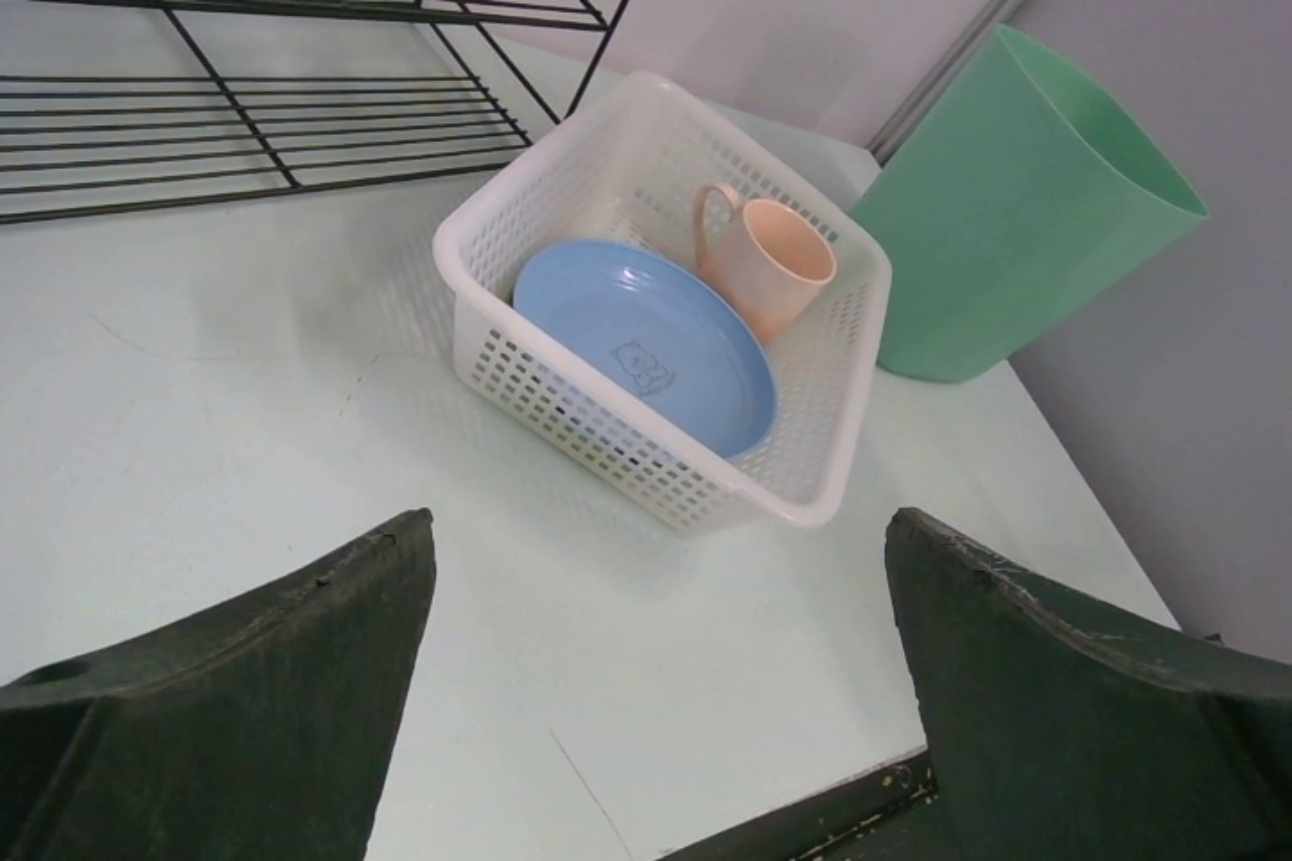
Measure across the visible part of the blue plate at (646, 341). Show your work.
Real span ≈ 19.7 cm
Edge pixels: (544, 250), (775, 417)
Span in pixels = sqrt((775 - 544)^2 + (417 - 250)^2) = 285 px
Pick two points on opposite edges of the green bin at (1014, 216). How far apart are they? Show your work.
Real span ≈ 21.4 cm
Edge pixels: (913, 133), (1069, 313)
Span in pixels = sqrt((1069 - 913)^2 + (313 - 133)^2) = 238 px
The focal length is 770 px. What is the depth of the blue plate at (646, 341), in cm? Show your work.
Depth = focal length * real span / span in pixels = 770 * 19.7 / 285 = 53.2 cm
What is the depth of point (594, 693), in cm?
41.4
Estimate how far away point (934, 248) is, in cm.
67.8
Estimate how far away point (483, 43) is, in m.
0.707
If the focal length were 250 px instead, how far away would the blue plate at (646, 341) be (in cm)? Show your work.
Depth = focal length * real span / span in pixels = 250 * 19.7 / 285 = 17.3 cm
